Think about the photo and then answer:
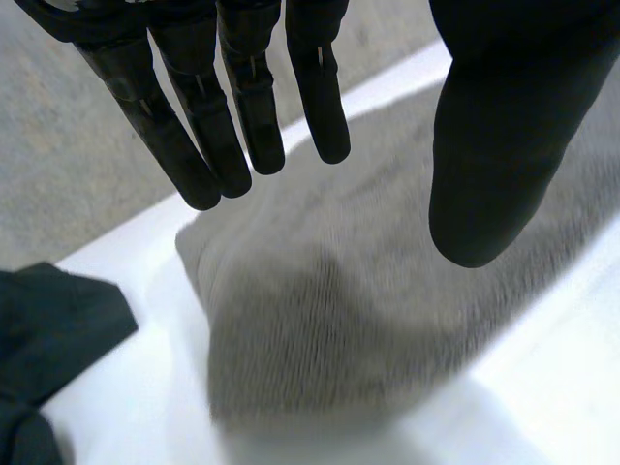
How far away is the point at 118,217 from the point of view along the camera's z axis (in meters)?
0.570

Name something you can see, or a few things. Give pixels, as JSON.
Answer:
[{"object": "soft towel", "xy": [320, 321]}]

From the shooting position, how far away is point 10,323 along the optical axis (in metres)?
0.268

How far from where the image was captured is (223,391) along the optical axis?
196mm

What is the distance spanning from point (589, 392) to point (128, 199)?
22.94 inches

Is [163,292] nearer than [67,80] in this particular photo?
Yes

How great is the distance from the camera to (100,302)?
0.299 metres

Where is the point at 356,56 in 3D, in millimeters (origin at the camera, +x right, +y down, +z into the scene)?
(82, -320, 676)

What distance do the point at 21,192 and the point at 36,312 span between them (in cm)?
31.0

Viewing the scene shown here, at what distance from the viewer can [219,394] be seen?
0.196m

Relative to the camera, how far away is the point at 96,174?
1.774 feet

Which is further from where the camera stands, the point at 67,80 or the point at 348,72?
the point at 348,72

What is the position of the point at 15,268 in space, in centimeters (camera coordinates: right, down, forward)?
(-41.4, 4.7, 52.9)

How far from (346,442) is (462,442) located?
4.5 centimetres

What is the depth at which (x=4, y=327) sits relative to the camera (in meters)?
0.263

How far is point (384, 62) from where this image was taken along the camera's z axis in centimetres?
70.3

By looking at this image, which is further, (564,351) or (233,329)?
(233,329)

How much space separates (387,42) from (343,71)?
107mm
